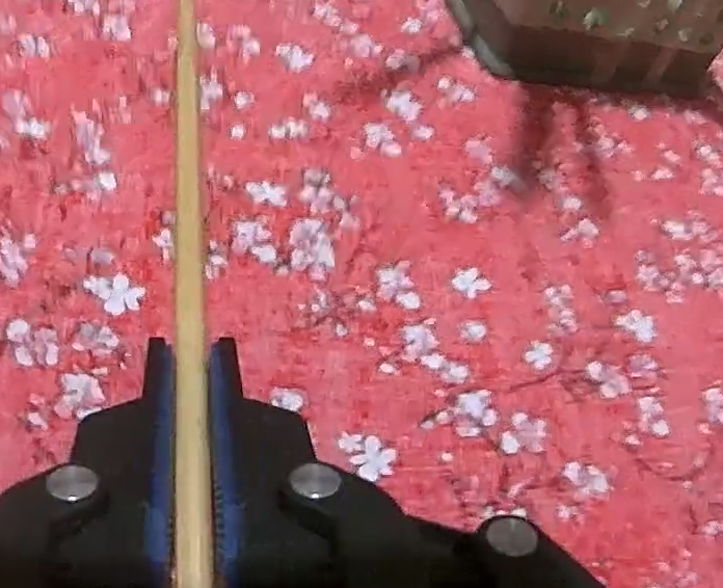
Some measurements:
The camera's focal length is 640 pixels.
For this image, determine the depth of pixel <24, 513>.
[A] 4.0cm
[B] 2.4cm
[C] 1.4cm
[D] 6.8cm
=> [D]
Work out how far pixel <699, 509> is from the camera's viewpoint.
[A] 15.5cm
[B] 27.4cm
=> [A]
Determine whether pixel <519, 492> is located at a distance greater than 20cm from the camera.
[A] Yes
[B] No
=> [B]
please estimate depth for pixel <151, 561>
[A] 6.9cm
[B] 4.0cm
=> [A]
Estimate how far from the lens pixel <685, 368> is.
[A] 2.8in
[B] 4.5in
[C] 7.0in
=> [C]
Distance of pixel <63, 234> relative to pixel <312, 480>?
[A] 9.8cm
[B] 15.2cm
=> [A]
